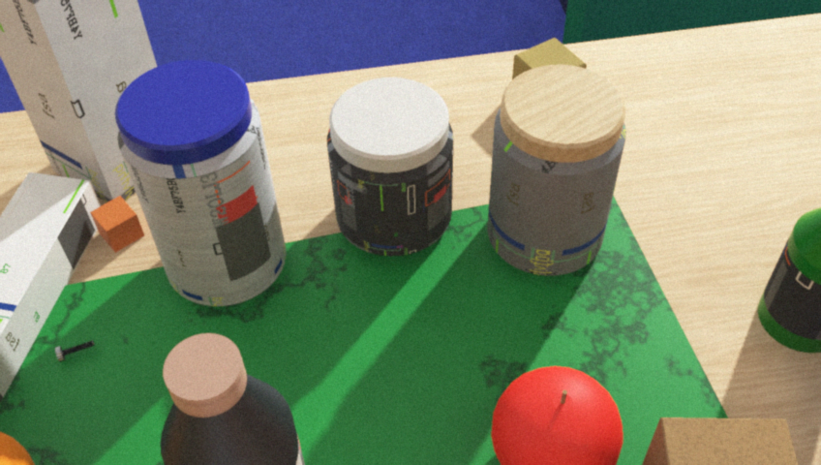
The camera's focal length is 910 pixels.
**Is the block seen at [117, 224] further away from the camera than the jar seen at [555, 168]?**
Yes.

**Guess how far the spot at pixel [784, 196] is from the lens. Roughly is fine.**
Roughly 645 mm.

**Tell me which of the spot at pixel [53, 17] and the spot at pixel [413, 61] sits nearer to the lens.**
The spot at pixel [53, 17].

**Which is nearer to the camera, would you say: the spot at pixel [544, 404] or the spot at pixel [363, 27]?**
The spot at pixel [544, 404].

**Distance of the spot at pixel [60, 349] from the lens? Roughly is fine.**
Roughly 562 mm.

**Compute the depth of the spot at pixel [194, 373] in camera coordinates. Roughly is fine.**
Roughly 348 mm.

